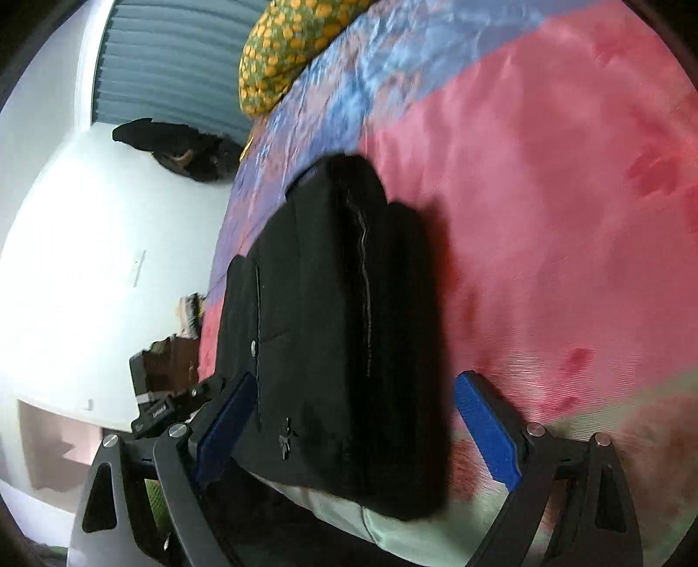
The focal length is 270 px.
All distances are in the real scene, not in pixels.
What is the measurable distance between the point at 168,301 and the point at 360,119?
2.186 meters

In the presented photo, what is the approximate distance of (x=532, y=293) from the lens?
9.1 cm

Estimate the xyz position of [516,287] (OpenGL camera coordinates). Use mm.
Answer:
(69, 5, -98)

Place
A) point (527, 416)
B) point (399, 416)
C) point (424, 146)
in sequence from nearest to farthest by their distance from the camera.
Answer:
1. point (527, 416)
2. point (399, 416)
3. point (424, 146)

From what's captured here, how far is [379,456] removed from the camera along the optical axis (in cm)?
9.7

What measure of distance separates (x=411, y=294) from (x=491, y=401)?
0.061 meters

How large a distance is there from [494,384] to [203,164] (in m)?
2.767

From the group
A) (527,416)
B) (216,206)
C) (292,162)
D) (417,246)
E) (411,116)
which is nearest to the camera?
(527,416)

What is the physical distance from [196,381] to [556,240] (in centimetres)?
181.2

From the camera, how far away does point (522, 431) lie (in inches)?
2.54

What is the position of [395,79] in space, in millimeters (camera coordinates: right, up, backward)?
(47, 247, -223)

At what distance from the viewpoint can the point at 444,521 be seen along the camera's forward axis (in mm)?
87

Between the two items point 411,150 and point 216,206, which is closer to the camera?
point 411,150

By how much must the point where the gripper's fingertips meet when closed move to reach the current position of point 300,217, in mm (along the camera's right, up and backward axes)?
(-29, 80, -8)

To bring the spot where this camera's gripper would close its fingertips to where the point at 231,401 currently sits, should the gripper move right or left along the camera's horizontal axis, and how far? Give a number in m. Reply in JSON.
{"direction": "left", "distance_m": 0.046}

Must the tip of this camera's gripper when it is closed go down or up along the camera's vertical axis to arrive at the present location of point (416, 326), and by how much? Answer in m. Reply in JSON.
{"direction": "up", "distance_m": 0.024}

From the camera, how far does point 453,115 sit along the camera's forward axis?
0.146 metres

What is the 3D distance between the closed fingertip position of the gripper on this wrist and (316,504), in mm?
132

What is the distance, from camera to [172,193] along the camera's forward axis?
1993 millimetres

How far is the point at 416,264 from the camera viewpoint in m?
0.132

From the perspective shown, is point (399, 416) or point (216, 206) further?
point (216, 206)

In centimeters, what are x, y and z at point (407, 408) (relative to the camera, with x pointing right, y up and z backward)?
(2.3, -4.6, -10.6)

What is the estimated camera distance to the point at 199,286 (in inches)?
80.03

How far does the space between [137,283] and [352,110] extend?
7.299 feet

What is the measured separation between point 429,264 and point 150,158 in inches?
118.54

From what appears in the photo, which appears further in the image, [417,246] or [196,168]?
[196,168]

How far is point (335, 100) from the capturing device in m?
0.341
